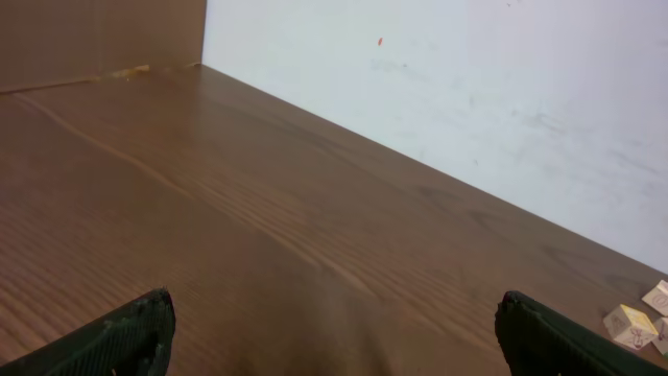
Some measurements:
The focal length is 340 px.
1. which way to nudge the arm for the bird block at (629,327), left or right
I'm going with right.
2. How much reach is still needed along the approach axis to get level with the bird block at (629,327)? Give it in centimeters.
Around 19.1 centimeters forward.
